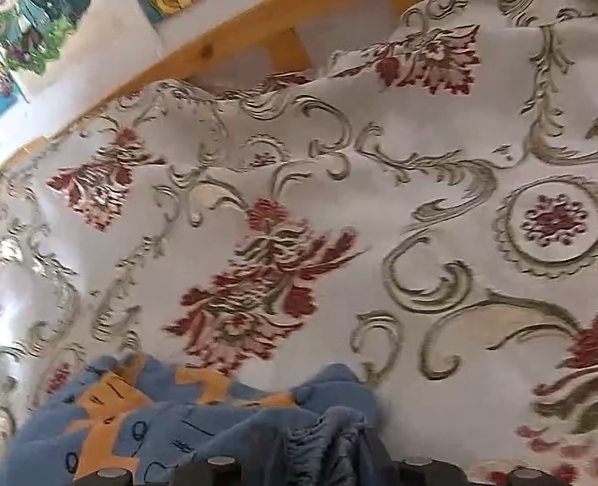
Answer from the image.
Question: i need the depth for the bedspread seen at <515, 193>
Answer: 10.8 inches

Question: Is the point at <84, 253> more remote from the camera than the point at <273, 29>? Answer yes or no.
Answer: No

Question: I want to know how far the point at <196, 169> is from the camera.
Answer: 19.4 inches

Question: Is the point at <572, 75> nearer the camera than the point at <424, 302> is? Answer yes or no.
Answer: No

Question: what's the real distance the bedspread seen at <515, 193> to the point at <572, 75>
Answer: 4.9 inches

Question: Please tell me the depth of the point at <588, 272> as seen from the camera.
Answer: 7.8 inches

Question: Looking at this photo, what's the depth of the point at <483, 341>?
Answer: 8.1 inches

